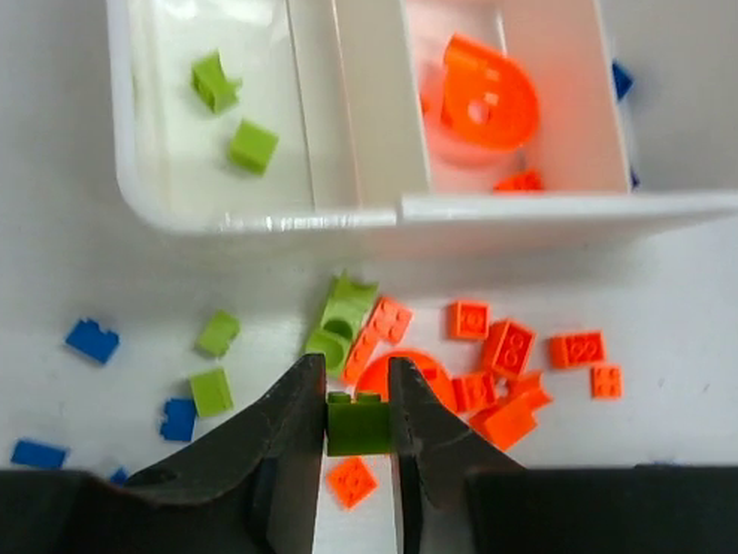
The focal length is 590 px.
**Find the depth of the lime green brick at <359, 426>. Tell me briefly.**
About 12.5 cm from the camera.

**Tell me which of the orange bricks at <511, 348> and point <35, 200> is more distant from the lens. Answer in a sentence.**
It would be the orange bricks at <511, 348>.

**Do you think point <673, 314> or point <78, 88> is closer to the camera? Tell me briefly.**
Point <78, 88>, it seems.

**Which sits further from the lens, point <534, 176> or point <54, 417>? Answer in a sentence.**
I think point <534, 176>.

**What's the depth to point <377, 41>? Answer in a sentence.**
It's roughly 22.3 cm from the lens.

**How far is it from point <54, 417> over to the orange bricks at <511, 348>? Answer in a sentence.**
It's about 18.3 cm.

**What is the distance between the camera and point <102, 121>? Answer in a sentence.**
I'd estimate 23.0 cm.

